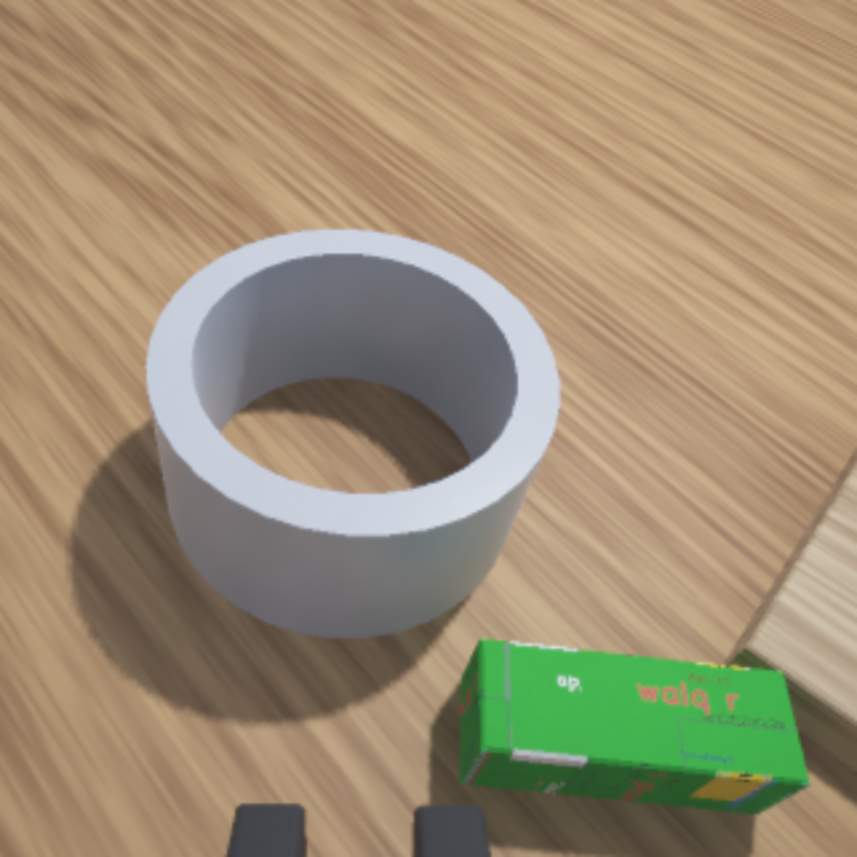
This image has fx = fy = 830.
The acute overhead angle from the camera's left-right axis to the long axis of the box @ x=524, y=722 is 2°.
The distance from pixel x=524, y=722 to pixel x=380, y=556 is 0.04m.
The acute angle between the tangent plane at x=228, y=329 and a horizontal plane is 90°.
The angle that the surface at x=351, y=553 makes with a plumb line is 0°.
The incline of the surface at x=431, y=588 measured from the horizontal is 90°.
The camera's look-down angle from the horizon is 50°.
